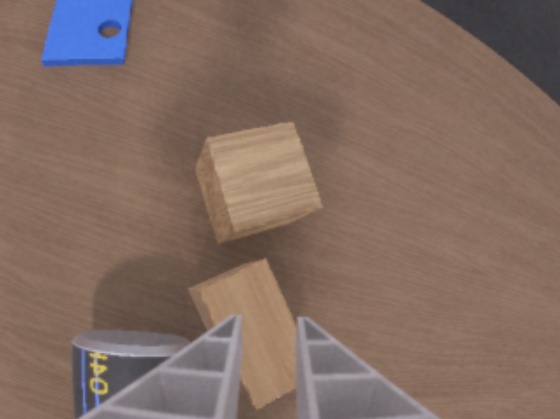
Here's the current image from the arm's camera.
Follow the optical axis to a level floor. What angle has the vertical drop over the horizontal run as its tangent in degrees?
67°
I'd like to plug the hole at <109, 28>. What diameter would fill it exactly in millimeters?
20 mm
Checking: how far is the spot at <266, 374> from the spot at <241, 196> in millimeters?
105 mm
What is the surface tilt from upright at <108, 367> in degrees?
72°
